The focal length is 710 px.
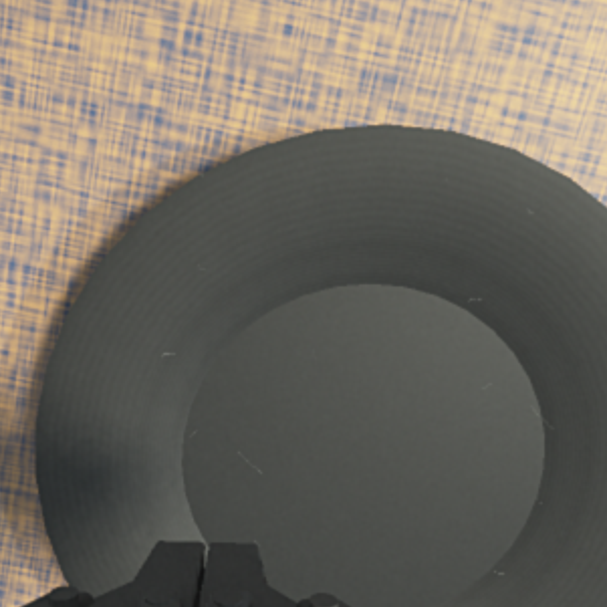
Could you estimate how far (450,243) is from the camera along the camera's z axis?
205 mm

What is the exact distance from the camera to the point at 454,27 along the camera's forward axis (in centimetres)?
20.7

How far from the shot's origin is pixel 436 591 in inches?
9.01

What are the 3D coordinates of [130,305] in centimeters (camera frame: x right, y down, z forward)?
(-5.0, 0.1, 20.0)

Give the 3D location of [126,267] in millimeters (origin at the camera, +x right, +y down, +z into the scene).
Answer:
(-50, -10, 197)

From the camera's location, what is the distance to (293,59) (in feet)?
0.67

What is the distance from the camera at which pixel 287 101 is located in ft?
0.68

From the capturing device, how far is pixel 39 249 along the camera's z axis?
0.685 ft

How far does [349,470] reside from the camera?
221mm

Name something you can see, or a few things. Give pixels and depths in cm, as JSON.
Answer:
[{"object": "plate", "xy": [388, 400], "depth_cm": 21.8}]

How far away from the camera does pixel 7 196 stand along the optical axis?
0.21m
